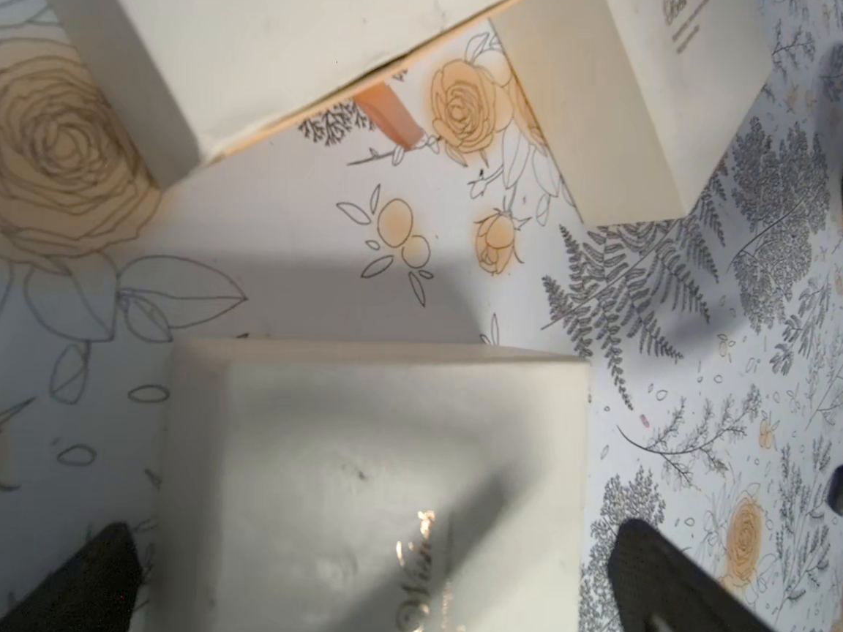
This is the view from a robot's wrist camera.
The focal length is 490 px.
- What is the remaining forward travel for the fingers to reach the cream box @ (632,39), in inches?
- 3.3 inches
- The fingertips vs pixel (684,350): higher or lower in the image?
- Lower
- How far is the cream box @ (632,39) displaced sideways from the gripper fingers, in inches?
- Right: 2.9 inches
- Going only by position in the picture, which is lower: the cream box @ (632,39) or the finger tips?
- The finger tips
